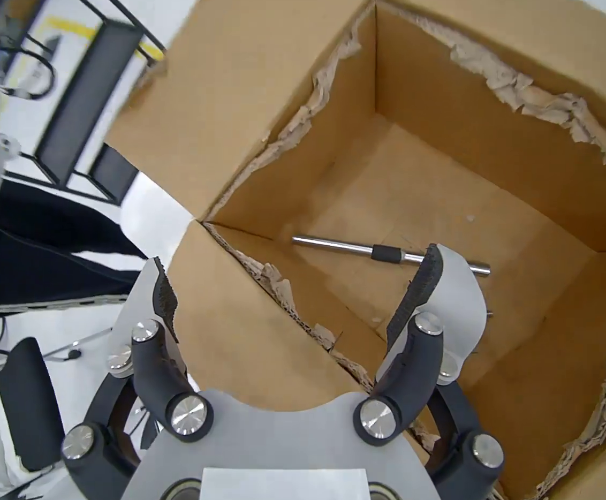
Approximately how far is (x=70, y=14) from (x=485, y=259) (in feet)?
10.771

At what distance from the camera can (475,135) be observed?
0.783 ft

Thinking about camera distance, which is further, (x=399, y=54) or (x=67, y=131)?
(x=67, y=131)

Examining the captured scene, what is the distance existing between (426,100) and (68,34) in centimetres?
301.9

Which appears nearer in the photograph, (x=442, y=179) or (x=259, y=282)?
(x=259, y=282)

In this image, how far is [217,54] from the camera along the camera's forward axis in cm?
20.1

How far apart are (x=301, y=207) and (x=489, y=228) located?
22.9 centimetres

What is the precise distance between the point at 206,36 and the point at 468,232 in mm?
331

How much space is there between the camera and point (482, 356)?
0.938 ft

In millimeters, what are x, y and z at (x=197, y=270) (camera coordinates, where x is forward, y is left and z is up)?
(215, 91, -17)

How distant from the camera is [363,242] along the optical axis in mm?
333

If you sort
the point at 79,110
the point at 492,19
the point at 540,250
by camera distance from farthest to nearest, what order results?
the point at 79,110 → the point at 540,250 → the point at 492,19

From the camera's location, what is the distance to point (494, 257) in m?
0.288

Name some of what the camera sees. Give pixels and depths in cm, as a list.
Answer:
- black sleeve [386,254]: 30.8 cm
- black rack [82,89]: 103.3 cm

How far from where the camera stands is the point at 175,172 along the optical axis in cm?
21.0

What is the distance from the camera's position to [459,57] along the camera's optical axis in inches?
7.05

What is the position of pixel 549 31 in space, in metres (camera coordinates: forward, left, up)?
(0.154, -0.173, 0.152)

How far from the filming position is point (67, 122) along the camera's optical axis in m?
1.031
